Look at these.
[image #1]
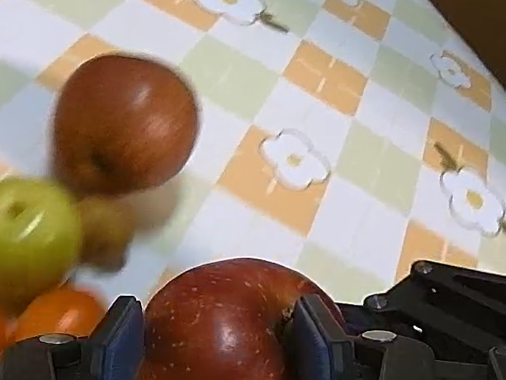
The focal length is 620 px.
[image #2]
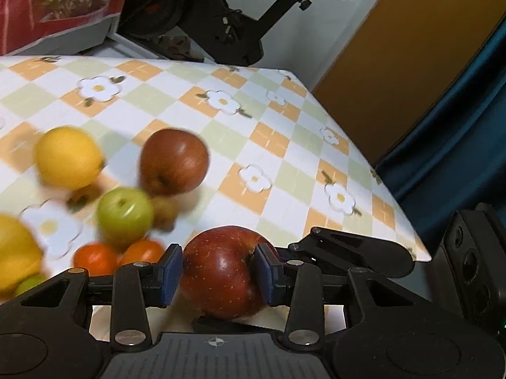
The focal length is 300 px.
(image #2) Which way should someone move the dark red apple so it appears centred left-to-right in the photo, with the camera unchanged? right
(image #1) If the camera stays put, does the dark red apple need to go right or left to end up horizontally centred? right
